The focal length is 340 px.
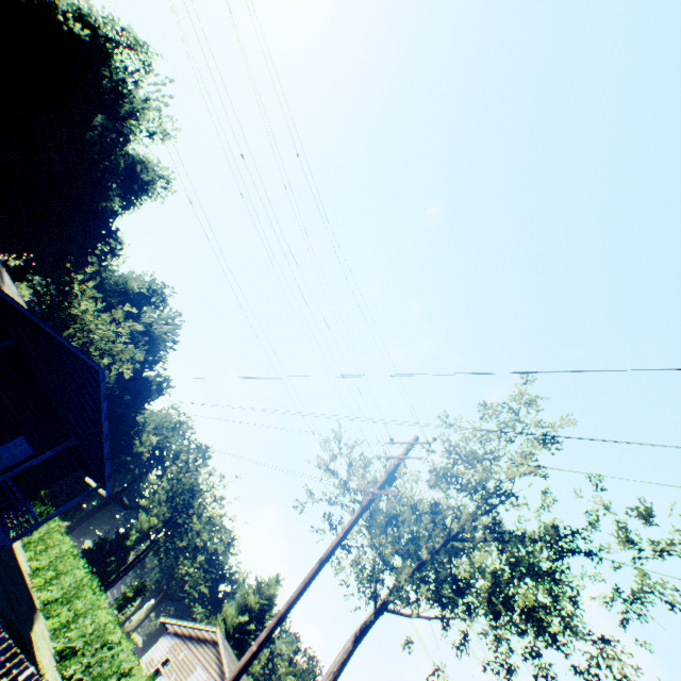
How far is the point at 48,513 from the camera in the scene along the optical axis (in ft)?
98.6

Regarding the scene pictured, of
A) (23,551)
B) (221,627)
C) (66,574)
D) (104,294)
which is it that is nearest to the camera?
(66,574)

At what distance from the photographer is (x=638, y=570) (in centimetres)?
1493

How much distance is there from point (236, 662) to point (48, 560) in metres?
16.0

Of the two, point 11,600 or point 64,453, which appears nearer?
point 11,600

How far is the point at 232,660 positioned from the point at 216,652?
139 centimetres

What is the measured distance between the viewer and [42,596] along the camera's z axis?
1959cm

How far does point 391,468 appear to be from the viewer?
11516 millimetres

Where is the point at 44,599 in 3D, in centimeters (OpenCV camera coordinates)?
(-1754, 1534, 2016)

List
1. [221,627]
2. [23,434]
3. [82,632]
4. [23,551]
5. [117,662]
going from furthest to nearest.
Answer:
1. [221,627]
2. [23,551]
3. [23,434]
4. [82,632]
5. [117,662]

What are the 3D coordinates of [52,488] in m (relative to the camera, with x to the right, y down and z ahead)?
(-59.75, 30.82, 70.69)

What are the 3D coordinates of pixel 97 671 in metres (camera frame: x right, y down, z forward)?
(-10.08, 13.74, 14.12)

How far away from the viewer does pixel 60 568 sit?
21.8 meters

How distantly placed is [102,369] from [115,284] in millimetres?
66997

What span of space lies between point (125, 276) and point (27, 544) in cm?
5577

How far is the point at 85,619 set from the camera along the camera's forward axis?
1688cm

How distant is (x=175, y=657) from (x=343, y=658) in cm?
2046

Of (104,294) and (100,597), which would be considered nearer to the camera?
(100,597)

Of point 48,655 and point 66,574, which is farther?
point 66,574

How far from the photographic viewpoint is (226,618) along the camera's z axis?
61375mm

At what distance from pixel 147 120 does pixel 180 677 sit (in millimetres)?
75362

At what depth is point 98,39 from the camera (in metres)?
42.3

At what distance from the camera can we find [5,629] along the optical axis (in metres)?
12.0
